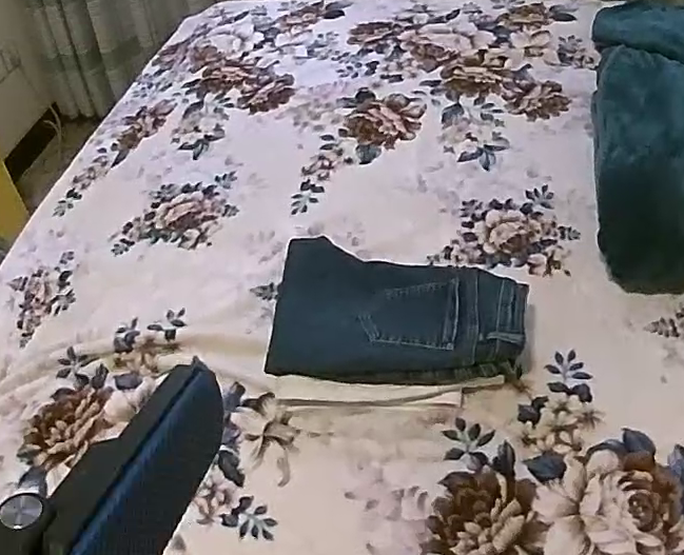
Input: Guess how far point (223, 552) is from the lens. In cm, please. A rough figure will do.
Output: 67 cm
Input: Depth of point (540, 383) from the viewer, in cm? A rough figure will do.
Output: 75 cm
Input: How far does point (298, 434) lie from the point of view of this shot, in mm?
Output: 763 mm
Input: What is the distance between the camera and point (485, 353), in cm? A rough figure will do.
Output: 71 cm
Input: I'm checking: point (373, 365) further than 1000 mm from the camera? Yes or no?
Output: No
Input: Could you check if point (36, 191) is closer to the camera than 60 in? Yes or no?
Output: No
